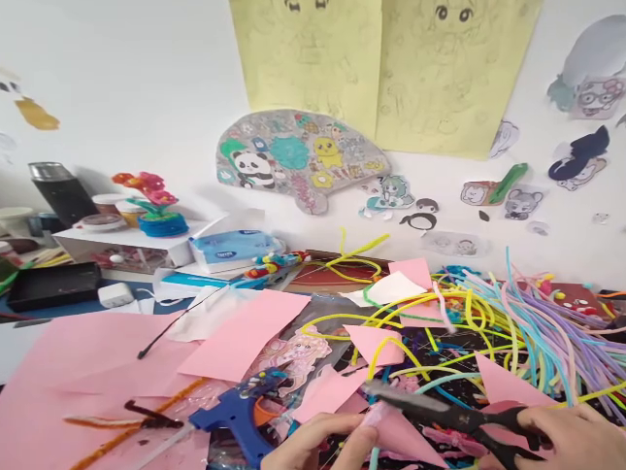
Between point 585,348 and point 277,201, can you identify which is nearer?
point 585,348

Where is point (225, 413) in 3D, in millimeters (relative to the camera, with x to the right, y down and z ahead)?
(-93, 246, 313)

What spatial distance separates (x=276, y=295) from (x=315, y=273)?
13.3 cm

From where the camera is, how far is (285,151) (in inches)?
24.56

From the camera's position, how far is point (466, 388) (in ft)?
1.054

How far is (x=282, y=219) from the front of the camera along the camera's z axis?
0.719 meters

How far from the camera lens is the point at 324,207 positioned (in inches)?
25.94

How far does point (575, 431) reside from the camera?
0.511 ft

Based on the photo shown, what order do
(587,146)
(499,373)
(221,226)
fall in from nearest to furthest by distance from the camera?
(499,373)
(587,146)
(221,226)

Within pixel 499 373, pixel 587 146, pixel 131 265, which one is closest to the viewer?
pixel 499 373

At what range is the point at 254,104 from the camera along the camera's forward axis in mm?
601

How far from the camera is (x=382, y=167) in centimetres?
57.2

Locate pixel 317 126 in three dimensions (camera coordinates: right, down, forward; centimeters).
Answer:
(1.7, -22.7, 57.6)

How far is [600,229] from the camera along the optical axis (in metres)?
0.487

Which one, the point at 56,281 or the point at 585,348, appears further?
the point at 56,281

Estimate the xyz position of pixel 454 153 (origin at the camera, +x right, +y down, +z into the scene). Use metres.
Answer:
(0.239, -0.184, 0.523)

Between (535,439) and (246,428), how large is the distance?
0.280 metres

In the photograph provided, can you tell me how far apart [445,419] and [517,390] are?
0.633ft

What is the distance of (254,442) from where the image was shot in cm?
28.2

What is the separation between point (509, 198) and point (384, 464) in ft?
1.848

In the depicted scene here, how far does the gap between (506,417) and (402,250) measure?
489 millimetres

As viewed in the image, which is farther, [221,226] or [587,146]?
[221,226]

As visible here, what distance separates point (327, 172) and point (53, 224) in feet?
2.148
